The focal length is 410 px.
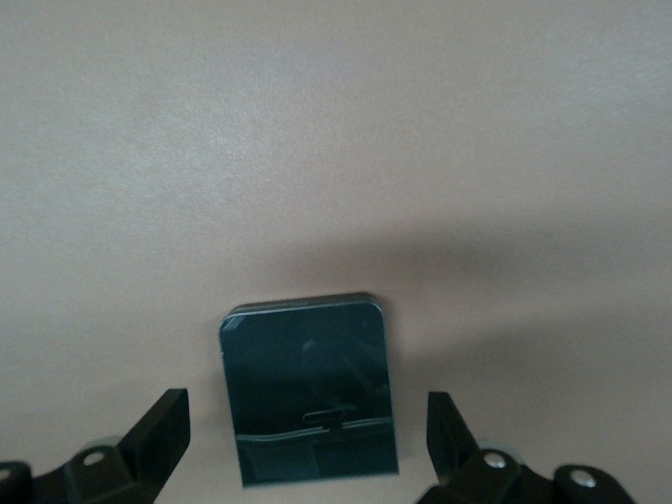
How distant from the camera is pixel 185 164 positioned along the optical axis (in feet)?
0.593

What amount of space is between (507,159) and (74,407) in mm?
234

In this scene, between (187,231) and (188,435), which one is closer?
(188,435)

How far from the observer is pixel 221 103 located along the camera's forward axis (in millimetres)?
178

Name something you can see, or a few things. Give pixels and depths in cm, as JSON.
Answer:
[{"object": "phone", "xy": [309, 400], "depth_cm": 17.7}]

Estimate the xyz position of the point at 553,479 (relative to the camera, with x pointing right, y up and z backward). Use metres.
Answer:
(0.052, -0.055, -0.098)

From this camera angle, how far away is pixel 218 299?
188mm

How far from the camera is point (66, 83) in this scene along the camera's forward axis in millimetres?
176

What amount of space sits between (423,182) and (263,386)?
0.114 m

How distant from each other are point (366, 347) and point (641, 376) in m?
0.135

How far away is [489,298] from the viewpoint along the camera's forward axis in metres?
0.188

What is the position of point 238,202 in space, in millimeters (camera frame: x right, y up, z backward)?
(-45, 23, -183)

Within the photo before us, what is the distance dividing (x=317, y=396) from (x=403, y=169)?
4.21 inches

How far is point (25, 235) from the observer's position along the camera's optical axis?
0.184 meters

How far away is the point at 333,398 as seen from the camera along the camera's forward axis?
177 millimetres

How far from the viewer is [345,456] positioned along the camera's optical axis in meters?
0.180

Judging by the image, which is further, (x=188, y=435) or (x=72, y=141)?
(x=72, y=141)
